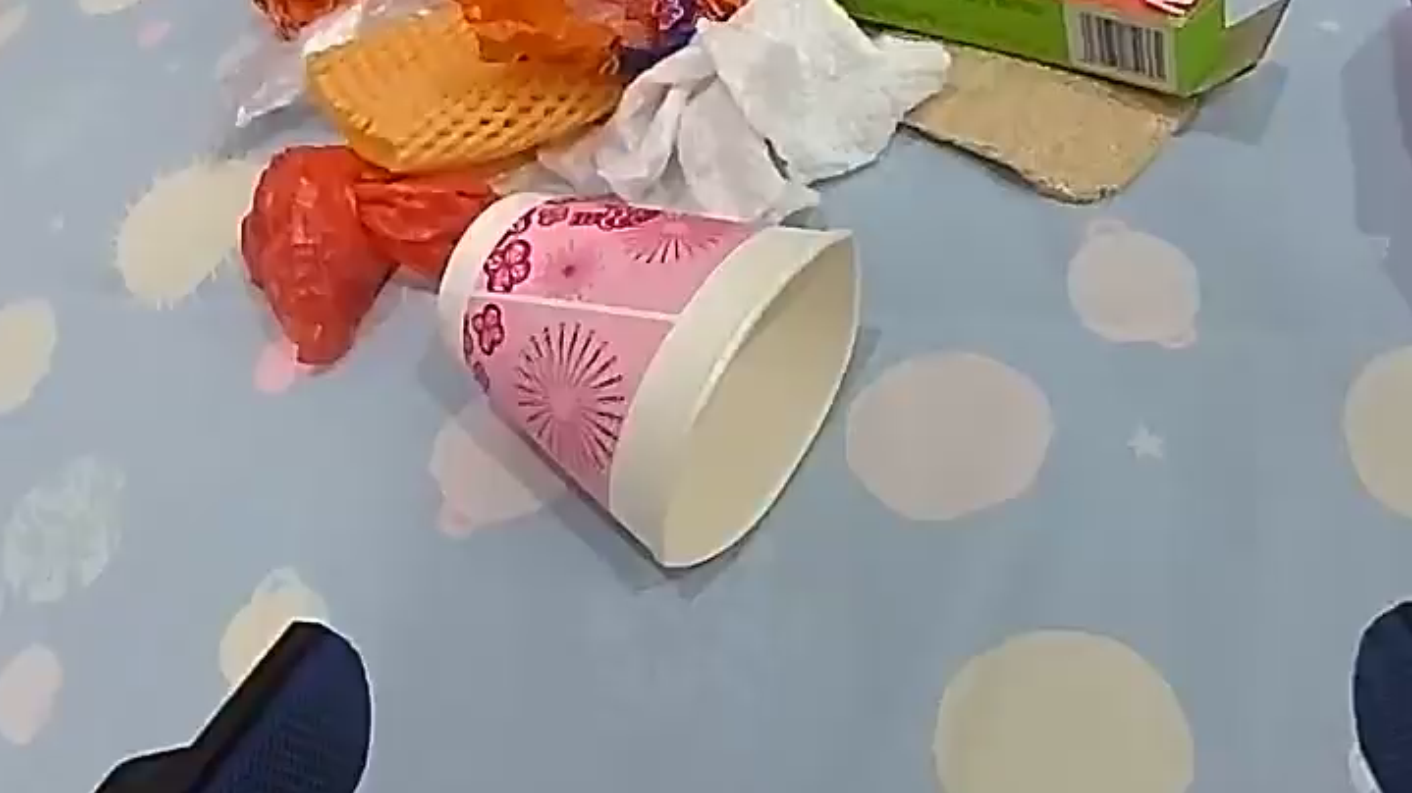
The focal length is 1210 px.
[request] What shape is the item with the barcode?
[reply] A rectangular box
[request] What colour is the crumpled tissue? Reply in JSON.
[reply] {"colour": "white"}
[request] How long is the item at x=1047, y=142 please, in mm? A rough figure will do.
[reply] Around 67 mm.
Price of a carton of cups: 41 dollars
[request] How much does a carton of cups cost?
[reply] A carton of cups costs 41 dollars.
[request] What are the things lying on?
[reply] They are lying on a pale blue surface patterned with light spots and fruit-like shapes.
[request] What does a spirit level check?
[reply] A spirit level checks whether a surface is perfectly horizontal or vertical.
[request] Which has the larger distance to the camera, the item at x=1047, y=142 or the blue spotted tablecloth at x=1047, y=564?
[reply] The item at x=1047, y=142.
